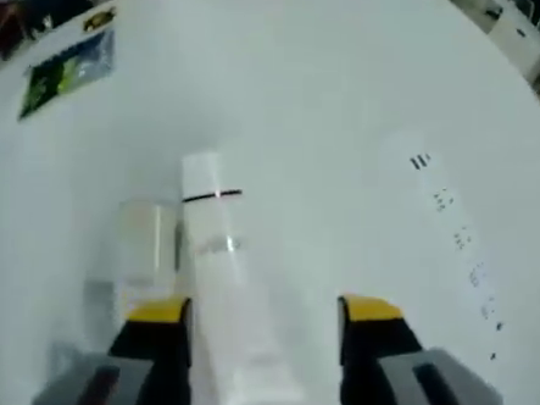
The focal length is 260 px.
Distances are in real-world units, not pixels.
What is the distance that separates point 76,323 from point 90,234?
7.7cm

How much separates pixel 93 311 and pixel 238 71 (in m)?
0.253

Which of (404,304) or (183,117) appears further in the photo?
(183,117)

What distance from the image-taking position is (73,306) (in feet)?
0.481

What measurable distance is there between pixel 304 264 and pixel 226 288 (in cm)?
5.6

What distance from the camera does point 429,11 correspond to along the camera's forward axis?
0.345 m

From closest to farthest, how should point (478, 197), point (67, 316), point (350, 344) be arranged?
point (350, 344) → point (67, 316) → point (478, 197)

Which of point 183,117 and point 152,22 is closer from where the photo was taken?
point 183,117

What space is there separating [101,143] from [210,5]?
0.817 ft

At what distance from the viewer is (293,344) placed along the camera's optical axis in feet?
0.511

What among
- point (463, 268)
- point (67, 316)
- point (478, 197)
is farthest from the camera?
point (478, 197)

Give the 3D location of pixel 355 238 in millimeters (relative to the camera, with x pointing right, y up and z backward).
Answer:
(64, -27, -183)

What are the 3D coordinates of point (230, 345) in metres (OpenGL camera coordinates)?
(-0.026, -0.098, -0.152)

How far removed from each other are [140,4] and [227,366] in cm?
48.3

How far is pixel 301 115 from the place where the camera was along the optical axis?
21.6 cm

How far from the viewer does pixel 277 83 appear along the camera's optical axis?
0.745 ft

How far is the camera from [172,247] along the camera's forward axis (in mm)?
165

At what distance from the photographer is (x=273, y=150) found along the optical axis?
0.202m

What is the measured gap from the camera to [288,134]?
0.208 m

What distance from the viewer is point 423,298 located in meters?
0.170

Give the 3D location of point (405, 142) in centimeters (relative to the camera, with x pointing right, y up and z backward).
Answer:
(13.1, 5.6, -21.6)

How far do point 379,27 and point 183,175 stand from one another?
34.3cm

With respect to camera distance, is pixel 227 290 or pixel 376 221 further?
pixel 376 221
